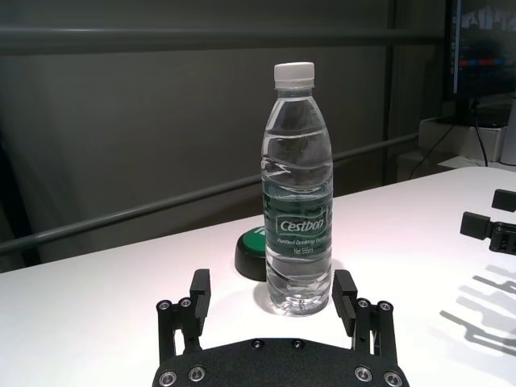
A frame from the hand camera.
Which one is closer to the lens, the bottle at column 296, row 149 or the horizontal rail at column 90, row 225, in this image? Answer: I'd say the bottle.
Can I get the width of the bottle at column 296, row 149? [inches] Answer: Maybe 2.4 in.
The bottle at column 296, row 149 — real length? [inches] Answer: Best guess, 9.0 in.
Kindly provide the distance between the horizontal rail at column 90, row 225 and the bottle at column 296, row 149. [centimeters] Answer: Looks like 55.8 cm.
